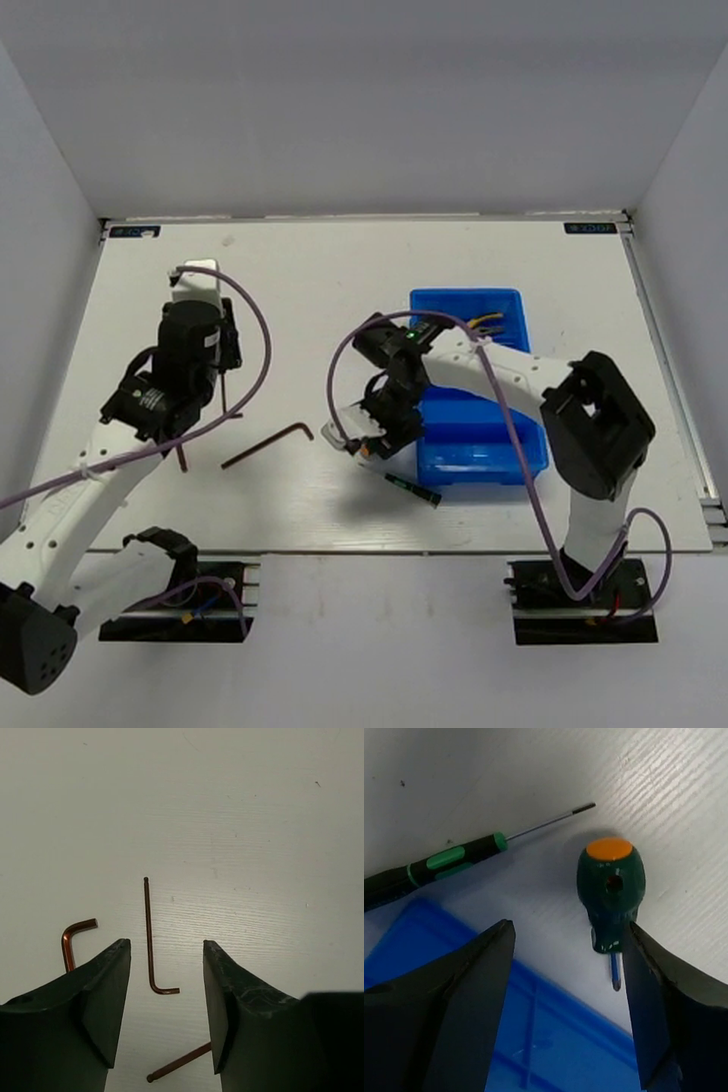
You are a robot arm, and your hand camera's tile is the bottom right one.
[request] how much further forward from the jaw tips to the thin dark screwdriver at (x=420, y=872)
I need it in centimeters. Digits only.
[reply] 3.3
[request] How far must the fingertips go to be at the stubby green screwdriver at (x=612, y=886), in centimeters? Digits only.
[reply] 2.9
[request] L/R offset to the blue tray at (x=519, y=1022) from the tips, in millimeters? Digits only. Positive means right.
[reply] -24
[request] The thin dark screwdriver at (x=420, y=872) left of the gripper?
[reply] yes
